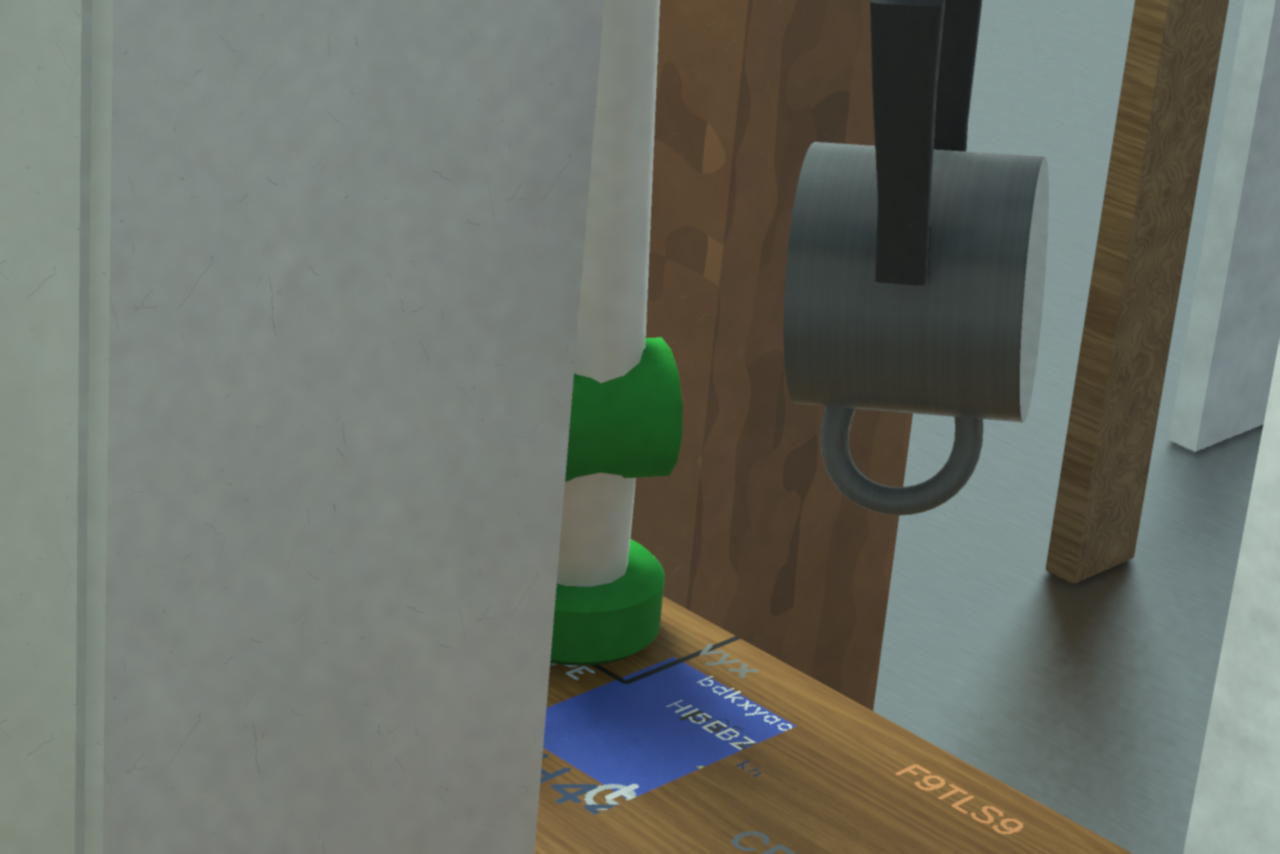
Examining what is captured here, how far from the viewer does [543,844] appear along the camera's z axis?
50.49 inches

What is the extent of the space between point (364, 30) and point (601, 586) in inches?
23.66

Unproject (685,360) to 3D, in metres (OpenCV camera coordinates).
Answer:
(0.039, -0.058, 2.587)

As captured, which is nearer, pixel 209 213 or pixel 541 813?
pixel 209 213

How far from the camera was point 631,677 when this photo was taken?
56.02 inches

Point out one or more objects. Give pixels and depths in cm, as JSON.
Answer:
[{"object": "mug", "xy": [915, 330], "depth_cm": 98.9}]

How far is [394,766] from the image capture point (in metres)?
0.991

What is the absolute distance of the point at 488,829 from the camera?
104.3cm

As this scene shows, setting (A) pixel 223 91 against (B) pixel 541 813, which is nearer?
(A) pixel 223 91

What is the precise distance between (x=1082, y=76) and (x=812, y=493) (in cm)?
286.1

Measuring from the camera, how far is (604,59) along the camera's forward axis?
134.5 cm

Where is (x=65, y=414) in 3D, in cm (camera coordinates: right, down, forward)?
(-16.3, -0.4, 84.5)

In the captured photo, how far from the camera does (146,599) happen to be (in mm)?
874

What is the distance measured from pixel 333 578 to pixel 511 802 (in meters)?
0.150

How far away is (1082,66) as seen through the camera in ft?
18.015

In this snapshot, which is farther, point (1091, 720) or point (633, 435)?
point (1091, 720)

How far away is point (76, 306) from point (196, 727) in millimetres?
151

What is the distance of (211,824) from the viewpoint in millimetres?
930
